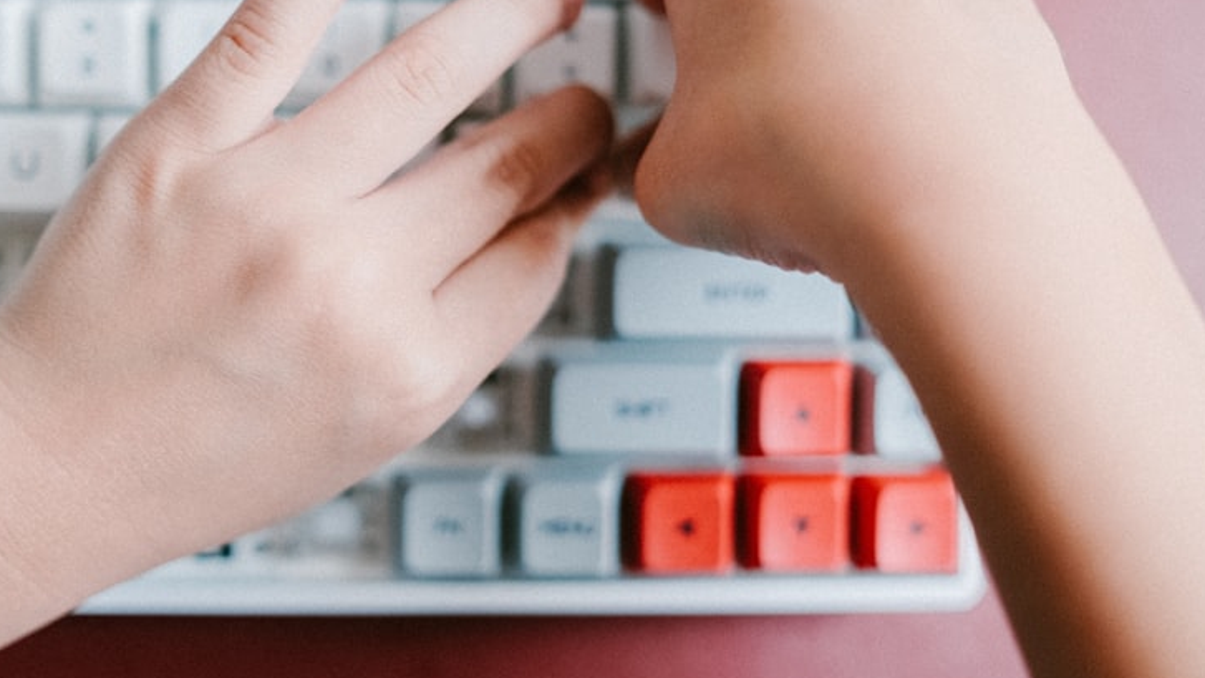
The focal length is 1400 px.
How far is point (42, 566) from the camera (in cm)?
22.4
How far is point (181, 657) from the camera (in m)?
0.276
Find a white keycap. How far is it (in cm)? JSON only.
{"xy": [721, 297], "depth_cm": 24.0}
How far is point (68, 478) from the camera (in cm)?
22.3
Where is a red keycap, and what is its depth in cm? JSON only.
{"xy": [796, 523], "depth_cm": 24.1}
